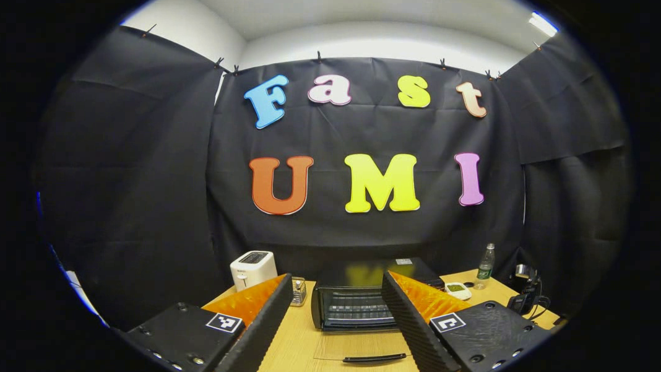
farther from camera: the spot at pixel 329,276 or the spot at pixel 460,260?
The spot at pixel 460,260.
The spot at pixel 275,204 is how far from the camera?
89.0cm.
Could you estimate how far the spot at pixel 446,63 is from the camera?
96.4cm.
